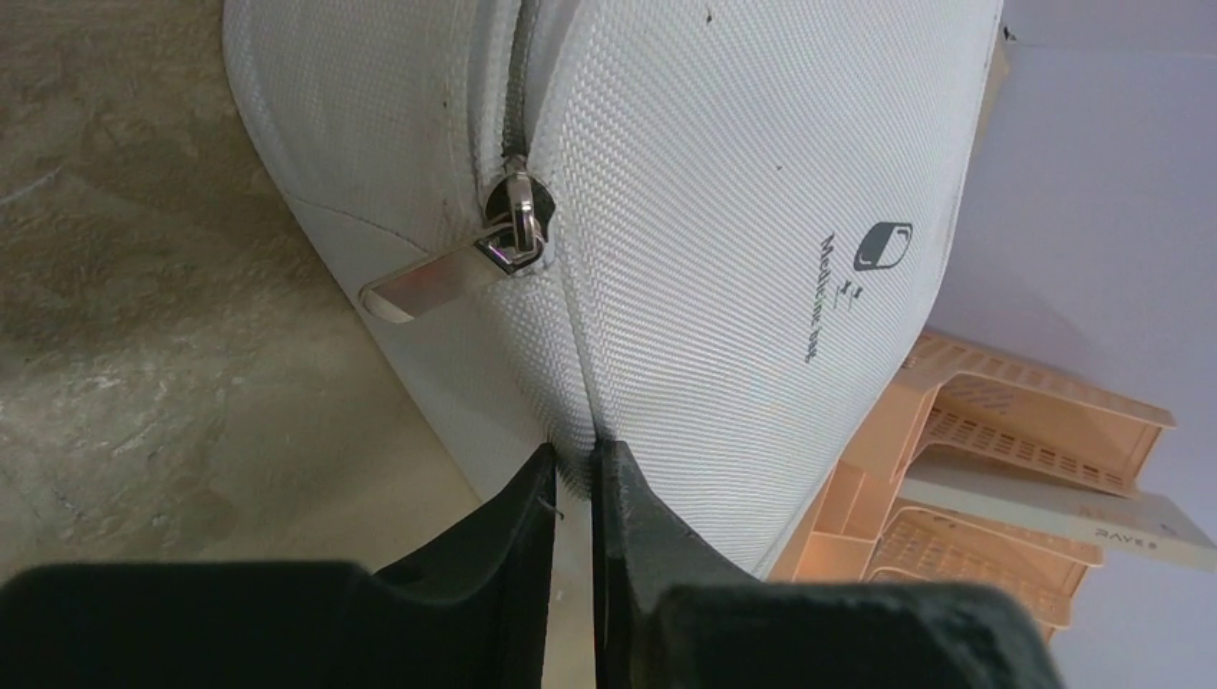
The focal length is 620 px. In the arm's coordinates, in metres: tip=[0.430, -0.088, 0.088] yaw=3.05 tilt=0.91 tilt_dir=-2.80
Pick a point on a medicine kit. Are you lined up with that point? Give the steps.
Medicine kit: at (746, 185)
Going straight down, the gripper lands at: (585, 454)
Gap right in the image ≈ 0.047 m
Gap up in the image ≈ 0.058 m
Image right, in the arm's axes = (cos(yaw), sin(yaw)) = (cos(3.05), sin(3.05)) = (-0.996, 0.091)
Image up, in the arm's axes = (-sin(yaw), cos(yaw)) = (-0.091, -0.996)
Move = gap right * image right + gap up * image up = 0.047 * (-0.996, 0.091) + 0.058 * (-0.091, -0.996) = (-0.052, -0.053) m
New position = tip + move = (0.430, -0.088) + (-0.052, -0.053) = (0.378, -0.141) m
Length of the move = sqrt((-0.052)^2 + (-0.053)^2) = 0.074 m
Lined up (within 0.02 m)? 0.074 >= 0.02, so no
